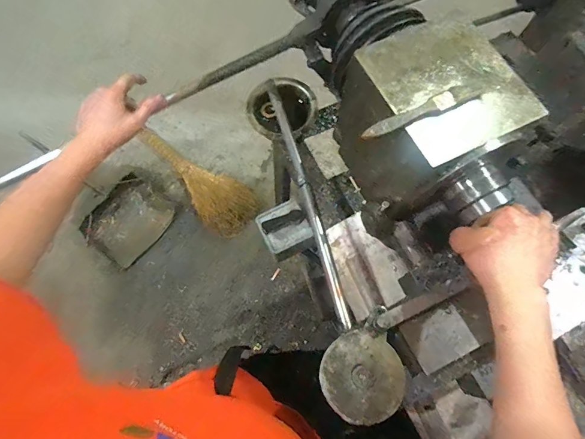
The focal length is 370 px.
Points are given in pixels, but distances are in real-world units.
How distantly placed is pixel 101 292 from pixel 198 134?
0.747 meters

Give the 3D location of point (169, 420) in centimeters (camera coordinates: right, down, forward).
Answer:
(-9.9, 16.1, 29.0)

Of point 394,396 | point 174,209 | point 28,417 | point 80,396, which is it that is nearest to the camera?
point 28,417

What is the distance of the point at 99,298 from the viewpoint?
52.16 inches

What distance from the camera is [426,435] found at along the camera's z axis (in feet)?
1.929

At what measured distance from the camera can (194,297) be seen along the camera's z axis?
1.358 metres

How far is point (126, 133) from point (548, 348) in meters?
0.531

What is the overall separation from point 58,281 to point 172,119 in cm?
77.7

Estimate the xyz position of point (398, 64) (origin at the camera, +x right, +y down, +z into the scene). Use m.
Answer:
(0.124, -0.182, 0.435)

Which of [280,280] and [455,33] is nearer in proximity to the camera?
[455,33]

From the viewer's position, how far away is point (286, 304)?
4.418ft

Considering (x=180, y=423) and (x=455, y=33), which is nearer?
(x=180, y=423)

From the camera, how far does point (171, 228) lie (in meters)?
1.440

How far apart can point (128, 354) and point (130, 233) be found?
0.445 metres

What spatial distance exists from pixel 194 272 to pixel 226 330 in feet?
0.815

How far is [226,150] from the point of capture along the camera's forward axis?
1.588 metres

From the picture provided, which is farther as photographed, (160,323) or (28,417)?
(160,323)

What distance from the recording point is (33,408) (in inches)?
8.86

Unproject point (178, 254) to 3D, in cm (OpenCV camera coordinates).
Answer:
(-44.0, 13.5, 139.4)

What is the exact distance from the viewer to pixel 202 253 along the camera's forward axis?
1.399m

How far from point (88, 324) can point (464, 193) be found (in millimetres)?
1339

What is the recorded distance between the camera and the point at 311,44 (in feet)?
1.828

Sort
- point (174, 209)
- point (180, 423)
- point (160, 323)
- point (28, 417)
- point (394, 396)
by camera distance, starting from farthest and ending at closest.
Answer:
point (174, 209) > point (160, 323) > point (394, 396) > point (180, 423) > point (28, 417)
